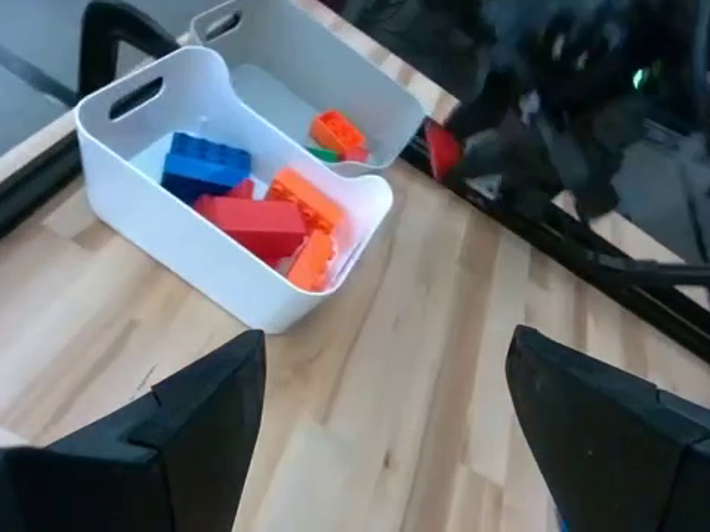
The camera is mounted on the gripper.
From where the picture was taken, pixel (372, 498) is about 0.324 m away.
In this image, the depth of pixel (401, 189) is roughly 0.514 m.
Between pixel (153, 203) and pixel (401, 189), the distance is 0.286 m.
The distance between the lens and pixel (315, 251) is 0.366 m.
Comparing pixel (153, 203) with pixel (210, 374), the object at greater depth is pixel (153, 203).
